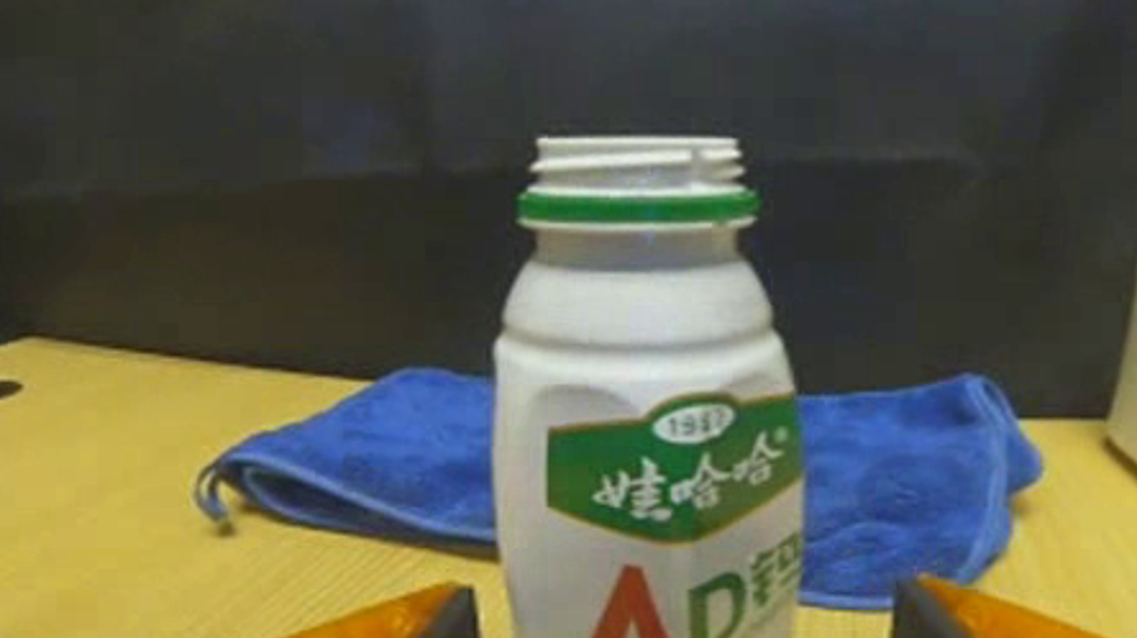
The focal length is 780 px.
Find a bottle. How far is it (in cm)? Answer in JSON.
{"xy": [646, 400], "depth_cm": 12.4}
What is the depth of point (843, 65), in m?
0.397
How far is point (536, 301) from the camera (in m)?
0.130
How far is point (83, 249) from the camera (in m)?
0.585
